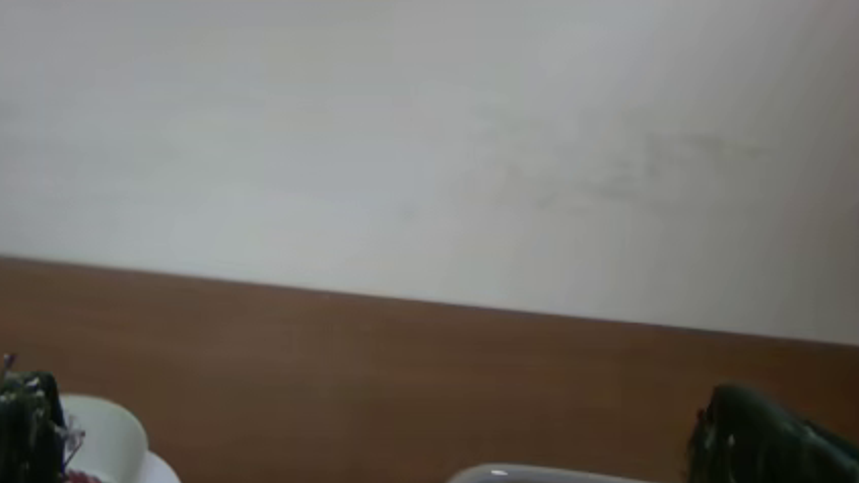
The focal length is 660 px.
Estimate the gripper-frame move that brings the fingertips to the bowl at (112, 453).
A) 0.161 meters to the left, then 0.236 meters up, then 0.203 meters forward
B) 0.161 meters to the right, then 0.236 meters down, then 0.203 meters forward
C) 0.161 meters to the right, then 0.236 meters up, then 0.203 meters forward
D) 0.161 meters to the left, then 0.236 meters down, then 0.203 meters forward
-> D) 0.161 meters to the left, then 0.236 meters down, then 0.203 meters forward
